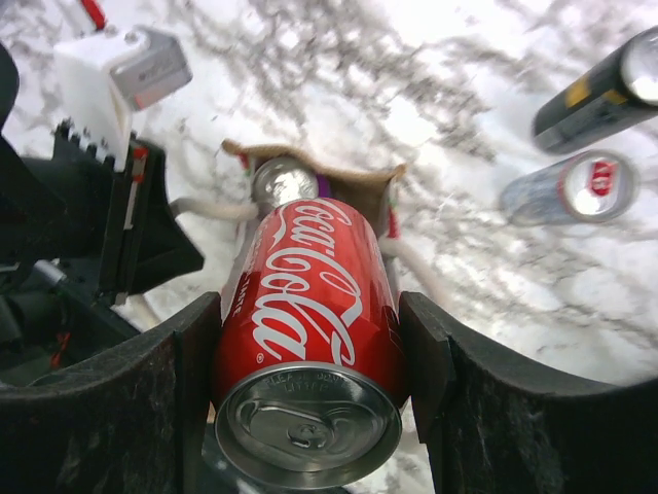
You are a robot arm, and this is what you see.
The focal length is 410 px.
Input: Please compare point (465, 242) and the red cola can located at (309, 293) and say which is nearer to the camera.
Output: When point (465, 242) and the red cola can located at (309, 293) are compared by distance to the camera, the closer is the red cola can located at (309, 293).
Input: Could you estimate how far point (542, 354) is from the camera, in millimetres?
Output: The camera sees point (542, 354) at a depth of 421 mm.
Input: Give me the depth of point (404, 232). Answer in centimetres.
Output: The range from the camera to point (404, 232) is 42.9 cm.
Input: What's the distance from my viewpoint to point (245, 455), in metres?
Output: Point (245, 455) sits 0.117 m from the camera.
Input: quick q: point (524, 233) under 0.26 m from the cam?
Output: Nope.
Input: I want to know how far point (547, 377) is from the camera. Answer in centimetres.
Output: Along the camera's viewing axis, point (547, 377) is 7.2 cm out.
